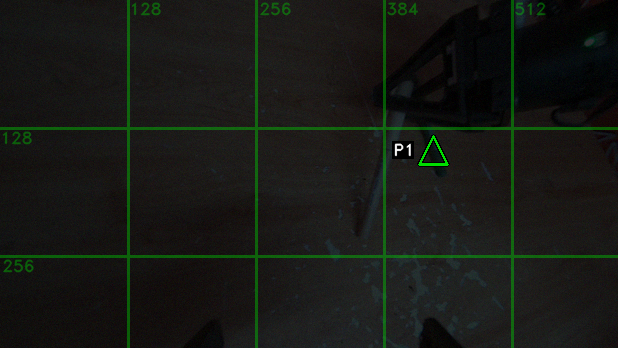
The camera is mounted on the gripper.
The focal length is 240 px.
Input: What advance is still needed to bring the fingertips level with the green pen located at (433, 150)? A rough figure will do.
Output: Ignoring sideways offset, the green pen located at (433, 150) is ahead of the fingertips along the gripper's pointing direction by 22cm.
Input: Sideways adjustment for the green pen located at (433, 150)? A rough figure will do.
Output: Measured sideways from the fingers, the position of the green pen located at (433, 150) is 14cm to the right.
